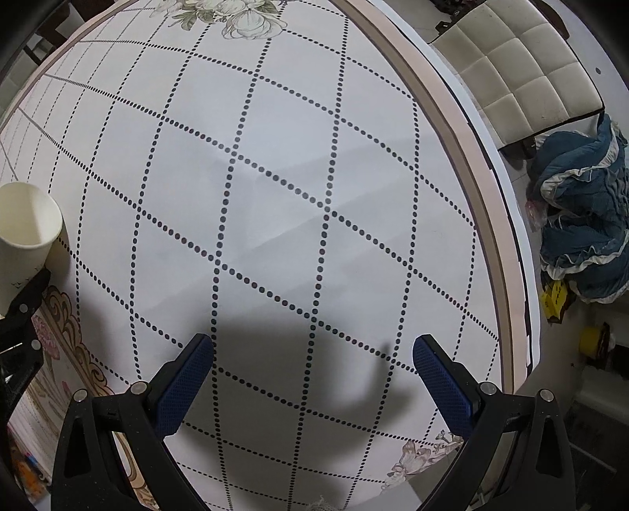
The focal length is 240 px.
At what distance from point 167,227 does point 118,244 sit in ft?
0.130

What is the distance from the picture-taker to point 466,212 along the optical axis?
0.489 ft

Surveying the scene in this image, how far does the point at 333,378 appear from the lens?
0.140 meters

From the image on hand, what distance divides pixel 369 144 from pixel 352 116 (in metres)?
0.023

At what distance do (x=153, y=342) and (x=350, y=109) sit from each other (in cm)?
19.3

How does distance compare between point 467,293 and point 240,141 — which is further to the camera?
point 467,293

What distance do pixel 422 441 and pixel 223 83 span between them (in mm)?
320

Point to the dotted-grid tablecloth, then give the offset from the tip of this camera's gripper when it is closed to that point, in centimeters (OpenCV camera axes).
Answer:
[275, 197], offset (-2.1, -7.5, -0.1)

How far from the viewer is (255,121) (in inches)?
4.87

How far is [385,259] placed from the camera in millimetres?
140

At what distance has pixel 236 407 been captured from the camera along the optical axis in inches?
5.21

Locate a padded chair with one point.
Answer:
(519, 75)

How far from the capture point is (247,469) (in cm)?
13.6

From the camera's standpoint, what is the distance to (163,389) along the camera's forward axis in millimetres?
65

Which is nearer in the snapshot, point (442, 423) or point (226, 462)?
point (226, 462)

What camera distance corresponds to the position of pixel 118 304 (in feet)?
0.383

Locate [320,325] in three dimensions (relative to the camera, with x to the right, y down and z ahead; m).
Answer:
(0.005, 0.034, 0.137)

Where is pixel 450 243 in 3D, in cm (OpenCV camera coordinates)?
(9.5, -1.6, 14.8)
